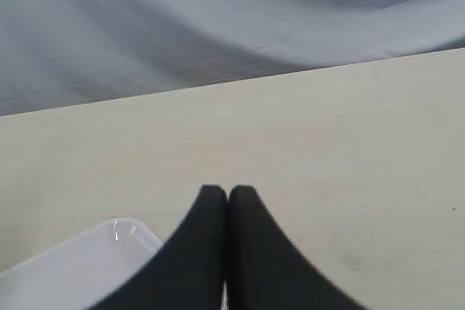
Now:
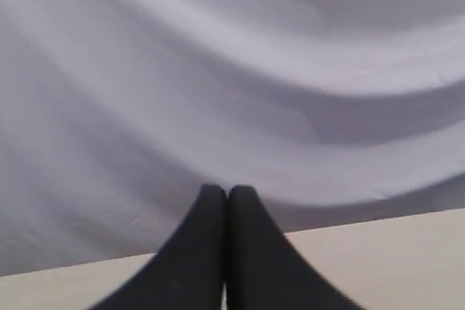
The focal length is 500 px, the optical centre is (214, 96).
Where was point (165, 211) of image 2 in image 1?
[169, 73]
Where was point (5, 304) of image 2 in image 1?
[3, 145]
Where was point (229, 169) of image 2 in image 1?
[235, 28]
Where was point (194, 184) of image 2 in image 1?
[199, 44]
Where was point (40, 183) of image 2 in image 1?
[37, 42]
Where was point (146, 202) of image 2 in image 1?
[149, 63]
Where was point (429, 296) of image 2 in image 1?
[444, 126]
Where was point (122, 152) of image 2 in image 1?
[121, 9]
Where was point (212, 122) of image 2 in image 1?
out of view
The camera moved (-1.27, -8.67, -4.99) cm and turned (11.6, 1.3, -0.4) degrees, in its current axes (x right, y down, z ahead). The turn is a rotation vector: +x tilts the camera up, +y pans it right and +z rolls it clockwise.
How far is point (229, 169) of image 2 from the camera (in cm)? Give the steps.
Same point in image 1: (235, 28)
Lens distortion: small
Corrected for the turn = (235, 28) rotated by (-11.6, -1.3, 0.4) degrees = (224, 130)
Shift in y = 130 - 169 = -39 px
Pixels from centre = 130 - 96 = 34 px
Depth = (focal length × move down - pixels from centre × move ahead) / shift = (500 × (-8.67) - 34 × (-4.99)) / (-39) = (-4335 - (-169.66)) / (-39) = -4165.34 / (-39) = 106.8 cm
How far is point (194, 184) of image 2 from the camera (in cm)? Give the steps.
Same point in image 1: (199, 44)
Lens distortion: small
Corrected for the turn = (199, 44) rotated by (-11.6, -1.3, 0.4) degrees = (188, 145)
Shift in y = 145 - 184 = -39 px
Pixels from centre = 145 - 96 = 49 px
Depth = (focal length × move down - pixels from centre × move ahead) / shift = (500 × (-8.67) - 49 × (-4.99)) / (-39) = (-4335 - (-244.51)) / (-39) = -4090.49 / (-39) = 104.9 cm
